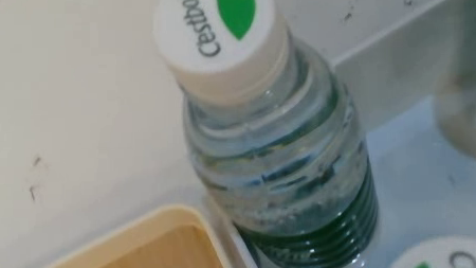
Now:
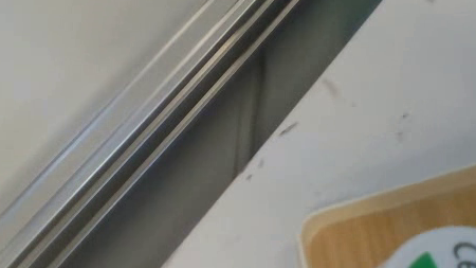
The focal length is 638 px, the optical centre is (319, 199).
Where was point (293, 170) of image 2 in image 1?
out of view
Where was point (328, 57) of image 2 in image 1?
hidden
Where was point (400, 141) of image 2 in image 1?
[33, 199]
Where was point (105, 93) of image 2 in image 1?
out of view
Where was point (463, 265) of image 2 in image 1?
moved
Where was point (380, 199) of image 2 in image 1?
out of view
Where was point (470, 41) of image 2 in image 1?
[119, 35]
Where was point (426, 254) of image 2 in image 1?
moved
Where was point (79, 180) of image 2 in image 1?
out of view
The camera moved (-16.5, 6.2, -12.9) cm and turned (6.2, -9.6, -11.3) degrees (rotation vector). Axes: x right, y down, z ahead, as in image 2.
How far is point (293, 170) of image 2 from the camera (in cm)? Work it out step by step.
Match in image 1: out of view, so can't triangulate
Estimated depth: about 52.6 cm
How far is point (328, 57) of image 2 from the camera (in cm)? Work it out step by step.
Match in image 1: hidden, so can't triangulate
Estimated depth: about 83.1 cm
